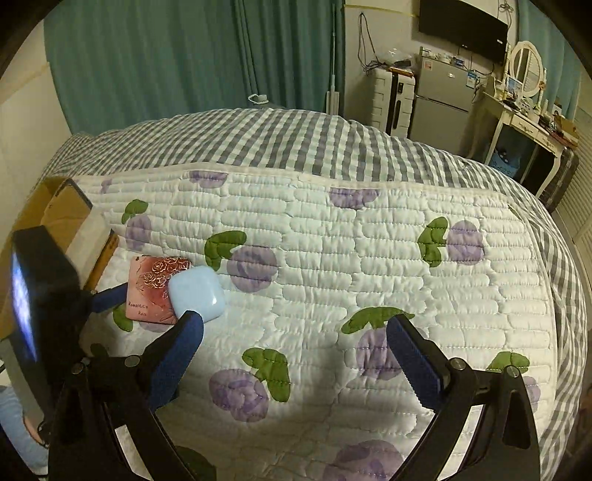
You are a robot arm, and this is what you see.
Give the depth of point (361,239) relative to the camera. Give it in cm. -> 18.4
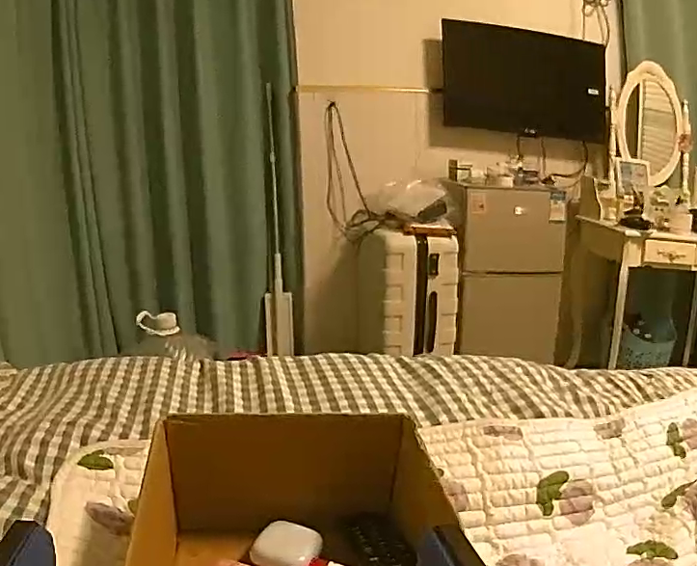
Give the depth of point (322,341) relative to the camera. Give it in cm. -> 242.1
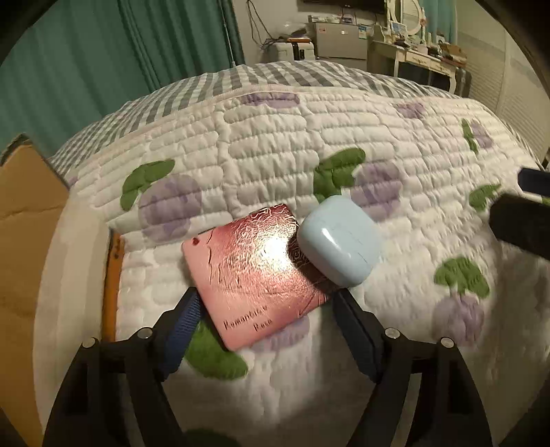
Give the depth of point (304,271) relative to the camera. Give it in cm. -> 10.8
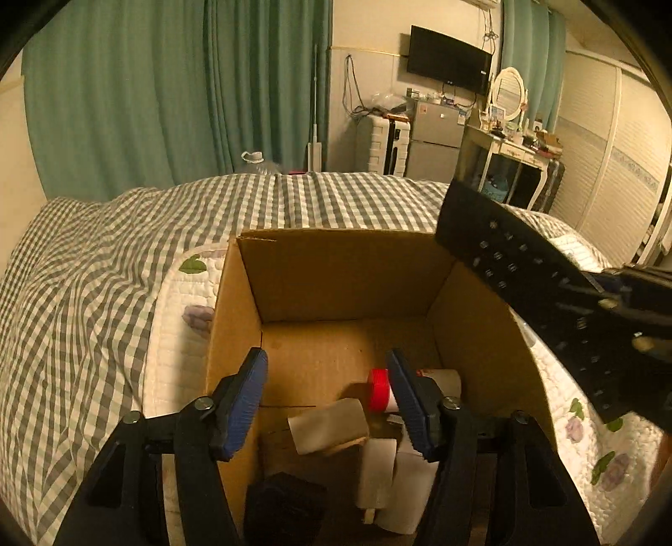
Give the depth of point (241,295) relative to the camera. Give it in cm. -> 17.7
